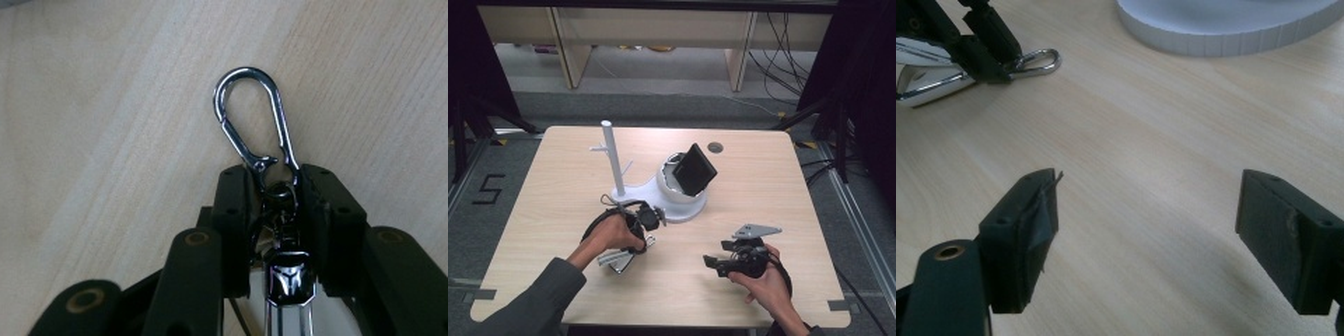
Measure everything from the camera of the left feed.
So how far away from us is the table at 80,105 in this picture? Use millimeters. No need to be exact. Measured from the camera, the table at 80,105 is 111mm away.
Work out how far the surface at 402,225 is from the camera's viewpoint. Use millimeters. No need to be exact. The camera sees the surface at 402,225 at a depth of 107mm.
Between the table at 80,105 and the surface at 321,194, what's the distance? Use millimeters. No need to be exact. Taking depth into account, the table at 80,105 and the surface at 321,194 are 88mm apart.
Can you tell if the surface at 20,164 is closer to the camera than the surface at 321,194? Nope.
